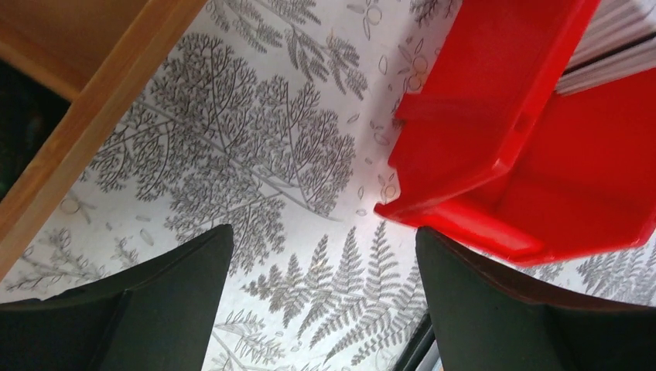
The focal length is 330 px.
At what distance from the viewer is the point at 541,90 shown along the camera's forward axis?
0.112 meters

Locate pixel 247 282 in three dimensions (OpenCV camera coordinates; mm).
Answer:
(-45, 51, 181)

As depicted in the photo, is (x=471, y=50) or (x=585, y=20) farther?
(x=471, y=50)

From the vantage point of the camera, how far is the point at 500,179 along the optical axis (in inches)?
8.90

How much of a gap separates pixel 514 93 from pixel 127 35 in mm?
126

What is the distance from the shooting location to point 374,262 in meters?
0.208

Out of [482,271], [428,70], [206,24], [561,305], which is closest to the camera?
[561,305]

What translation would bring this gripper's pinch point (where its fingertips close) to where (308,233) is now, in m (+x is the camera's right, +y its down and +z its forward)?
(-0.010, 0.006, 0.036)

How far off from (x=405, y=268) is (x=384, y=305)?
0.095 feet

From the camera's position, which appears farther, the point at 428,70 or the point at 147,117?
the point at 428,70

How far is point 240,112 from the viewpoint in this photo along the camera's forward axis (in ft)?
0.509

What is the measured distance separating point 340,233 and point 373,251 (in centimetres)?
2.7

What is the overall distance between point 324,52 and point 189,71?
0.062 metres

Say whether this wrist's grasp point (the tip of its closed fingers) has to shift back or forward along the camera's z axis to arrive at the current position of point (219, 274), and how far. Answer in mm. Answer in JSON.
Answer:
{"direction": "back", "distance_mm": 19}

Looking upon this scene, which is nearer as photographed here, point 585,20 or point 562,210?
point 585,20

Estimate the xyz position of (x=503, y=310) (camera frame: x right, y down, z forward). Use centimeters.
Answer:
(4.0, 2.8, 7.6)

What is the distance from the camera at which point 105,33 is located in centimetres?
12.6

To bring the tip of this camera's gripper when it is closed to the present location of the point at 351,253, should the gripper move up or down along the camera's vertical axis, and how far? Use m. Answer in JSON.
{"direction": "down", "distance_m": 0.020}

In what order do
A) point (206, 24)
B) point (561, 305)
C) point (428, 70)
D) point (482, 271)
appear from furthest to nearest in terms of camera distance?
1. point (428, 70)
2. point (206, 24)
3. point (482, 271)
4. point (561, 305)

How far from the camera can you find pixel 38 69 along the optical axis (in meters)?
0.089

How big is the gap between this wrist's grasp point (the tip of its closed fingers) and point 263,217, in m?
0.041

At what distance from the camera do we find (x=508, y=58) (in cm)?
12.9

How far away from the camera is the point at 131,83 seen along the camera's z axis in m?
0.105

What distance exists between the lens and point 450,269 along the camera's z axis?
0.355 ft

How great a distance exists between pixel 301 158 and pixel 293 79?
3.9cm

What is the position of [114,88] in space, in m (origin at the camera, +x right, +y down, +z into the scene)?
(-0.063, -0.029, 0.095)

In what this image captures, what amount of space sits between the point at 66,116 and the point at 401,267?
18.8cm
